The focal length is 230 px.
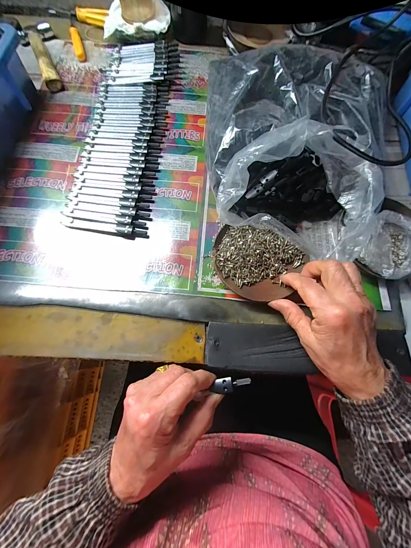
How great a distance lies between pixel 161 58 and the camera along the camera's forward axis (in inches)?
15.17

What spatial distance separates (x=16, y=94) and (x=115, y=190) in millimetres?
203

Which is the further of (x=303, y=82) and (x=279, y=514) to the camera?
(x=303, y=82)

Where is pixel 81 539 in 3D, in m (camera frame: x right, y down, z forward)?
(-0.095, 0.204, 0.176)

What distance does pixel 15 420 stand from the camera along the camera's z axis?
469 mm

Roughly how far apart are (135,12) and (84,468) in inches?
25.69

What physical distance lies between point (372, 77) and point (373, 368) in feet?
1.242

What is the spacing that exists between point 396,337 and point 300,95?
0.333 metres

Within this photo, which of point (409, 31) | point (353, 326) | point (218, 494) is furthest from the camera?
point (409, 31)

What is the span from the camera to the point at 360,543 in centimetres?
28.5

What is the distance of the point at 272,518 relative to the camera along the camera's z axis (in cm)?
23.0

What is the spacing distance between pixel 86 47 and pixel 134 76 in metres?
0.125

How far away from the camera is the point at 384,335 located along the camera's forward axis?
0.272 metres

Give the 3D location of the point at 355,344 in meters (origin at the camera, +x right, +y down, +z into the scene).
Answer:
(0.132, 0.062, 0.202)

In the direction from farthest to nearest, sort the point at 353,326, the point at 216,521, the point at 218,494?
the point at 218,494 > the point at 216,521 > the point at 353,326

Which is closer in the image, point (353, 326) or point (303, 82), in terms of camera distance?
point (353, 326)

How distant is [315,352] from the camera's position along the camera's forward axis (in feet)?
0.725

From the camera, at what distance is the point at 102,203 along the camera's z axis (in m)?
0.312

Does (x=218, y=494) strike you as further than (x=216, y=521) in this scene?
Yes

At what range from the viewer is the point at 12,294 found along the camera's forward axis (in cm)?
26.8

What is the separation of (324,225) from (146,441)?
0.321 metres

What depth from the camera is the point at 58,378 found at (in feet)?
1.890

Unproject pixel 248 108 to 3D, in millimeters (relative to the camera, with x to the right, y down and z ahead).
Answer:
(54, -207, 287)
